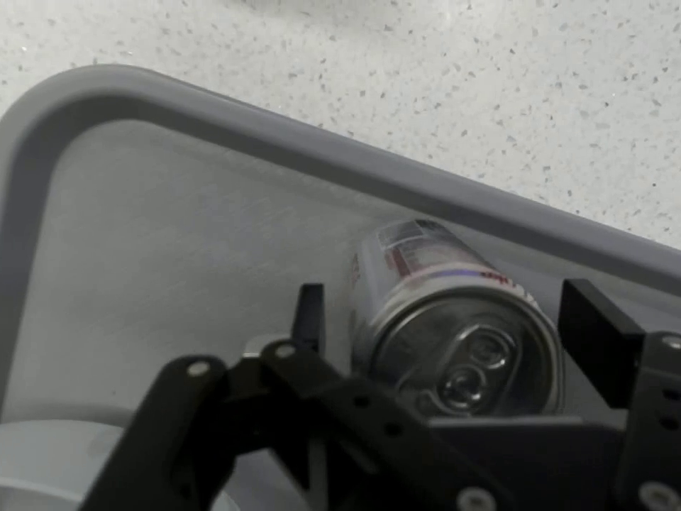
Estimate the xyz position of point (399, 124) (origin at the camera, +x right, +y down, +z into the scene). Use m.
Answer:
(0.025, -0.056, 0.223)

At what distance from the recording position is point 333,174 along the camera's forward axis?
22.2 cm

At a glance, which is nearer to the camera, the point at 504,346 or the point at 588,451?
the point at 588,451

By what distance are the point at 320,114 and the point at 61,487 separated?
16.4cm

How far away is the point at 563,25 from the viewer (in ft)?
0.707

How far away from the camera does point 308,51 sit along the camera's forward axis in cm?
21.5

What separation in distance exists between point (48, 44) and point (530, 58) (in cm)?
19.8

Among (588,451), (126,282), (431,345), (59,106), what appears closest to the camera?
(588,451)

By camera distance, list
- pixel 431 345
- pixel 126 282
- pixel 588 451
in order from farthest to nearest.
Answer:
pixel 126 282 → pixel 431 345 → pixel 588 451

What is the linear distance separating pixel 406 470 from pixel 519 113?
0.613 ft

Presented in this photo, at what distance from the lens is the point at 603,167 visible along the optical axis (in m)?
0.230

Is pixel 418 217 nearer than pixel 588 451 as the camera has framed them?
No

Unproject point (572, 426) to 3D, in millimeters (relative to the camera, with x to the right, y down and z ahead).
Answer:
(44, 32, 97)

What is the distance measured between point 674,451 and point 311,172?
0.170m

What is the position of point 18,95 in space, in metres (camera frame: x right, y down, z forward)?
(-0.133, -0.066, 0.216)

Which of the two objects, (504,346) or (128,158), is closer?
(504,346)

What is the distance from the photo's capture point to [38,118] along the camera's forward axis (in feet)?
0.661

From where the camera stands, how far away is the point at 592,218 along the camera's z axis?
9.26 inches

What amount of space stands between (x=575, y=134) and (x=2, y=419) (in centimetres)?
28.8

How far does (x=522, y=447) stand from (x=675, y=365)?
4.6 centimetres

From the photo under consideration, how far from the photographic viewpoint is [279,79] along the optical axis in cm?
21.8

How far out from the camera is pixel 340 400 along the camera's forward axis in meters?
0.095

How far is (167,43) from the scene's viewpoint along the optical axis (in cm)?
21.3
